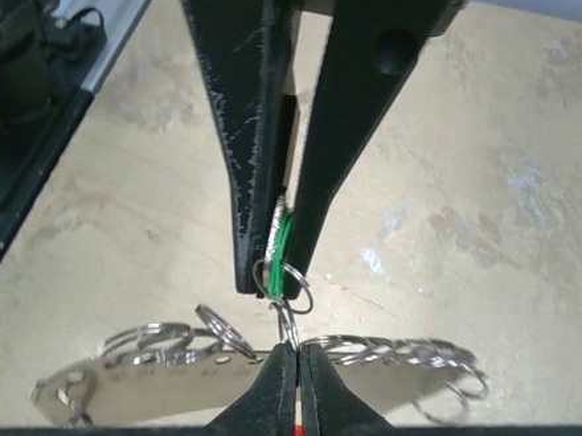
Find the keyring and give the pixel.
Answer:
(226, 332)

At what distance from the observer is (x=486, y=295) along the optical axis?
1.316 feet

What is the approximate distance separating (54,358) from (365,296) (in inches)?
8.14

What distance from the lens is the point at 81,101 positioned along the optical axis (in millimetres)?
479

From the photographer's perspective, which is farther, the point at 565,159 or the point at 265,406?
the point at 565,159

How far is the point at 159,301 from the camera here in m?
0.39

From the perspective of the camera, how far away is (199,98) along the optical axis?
0.49m

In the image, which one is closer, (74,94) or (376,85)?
(376,85)

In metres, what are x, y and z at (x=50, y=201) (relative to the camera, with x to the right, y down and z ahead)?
(-0.177, -0.012, 0.428)

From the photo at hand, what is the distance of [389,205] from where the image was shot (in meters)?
0.44

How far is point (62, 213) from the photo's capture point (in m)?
0.42

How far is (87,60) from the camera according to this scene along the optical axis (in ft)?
1.63

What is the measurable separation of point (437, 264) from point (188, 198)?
0.19 metres

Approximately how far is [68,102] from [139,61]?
77 mm

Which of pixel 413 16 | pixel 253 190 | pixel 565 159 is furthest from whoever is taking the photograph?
pixel 565 159

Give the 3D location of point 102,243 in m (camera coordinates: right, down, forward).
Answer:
(-0.133, 0.018, 0.410)

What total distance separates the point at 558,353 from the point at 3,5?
420mm

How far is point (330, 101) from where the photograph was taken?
0.11 metres
